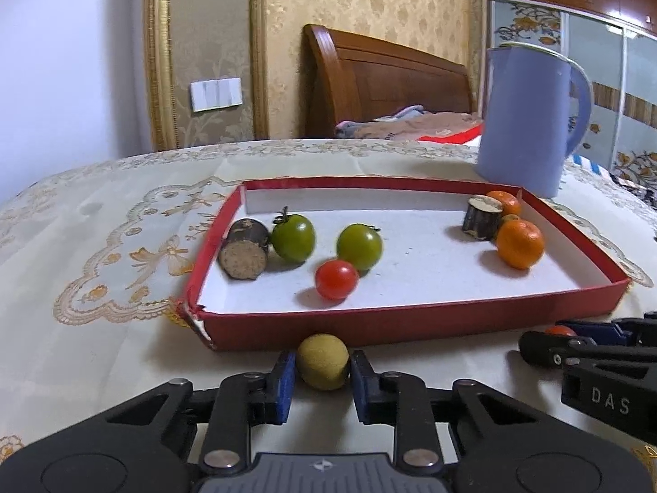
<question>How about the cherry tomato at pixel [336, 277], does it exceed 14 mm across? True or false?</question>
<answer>True.</answer>
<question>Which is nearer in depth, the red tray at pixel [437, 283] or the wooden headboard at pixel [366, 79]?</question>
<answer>The red tray.</answer>
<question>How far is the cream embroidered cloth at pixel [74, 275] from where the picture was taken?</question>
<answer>24.4 cm.</answer>
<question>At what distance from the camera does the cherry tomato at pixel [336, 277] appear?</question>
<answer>21.2 cm.</answer>
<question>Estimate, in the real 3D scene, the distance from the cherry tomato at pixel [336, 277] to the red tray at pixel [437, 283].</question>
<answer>8.0 cm.</answer>
